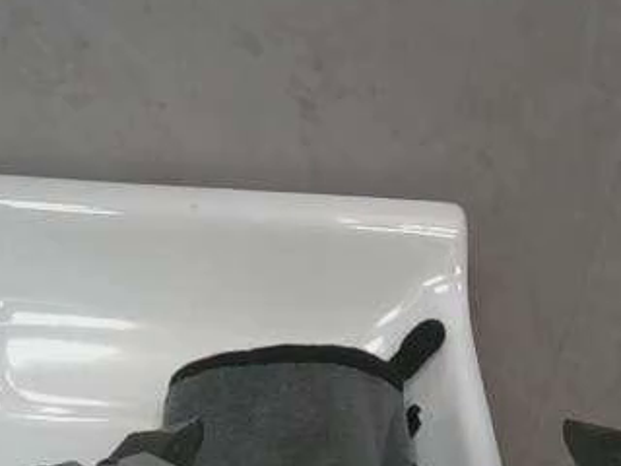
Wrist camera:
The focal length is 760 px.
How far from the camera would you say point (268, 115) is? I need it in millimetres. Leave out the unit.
350

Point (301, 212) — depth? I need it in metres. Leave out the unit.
0.349

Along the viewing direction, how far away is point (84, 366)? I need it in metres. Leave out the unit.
0.341

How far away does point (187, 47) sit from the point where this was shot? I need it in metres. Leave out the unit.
0.331

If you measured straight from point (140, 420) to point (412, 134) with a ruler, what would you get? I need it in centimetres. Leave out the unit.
17.8

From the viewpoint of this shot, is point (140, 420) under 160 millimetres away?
No

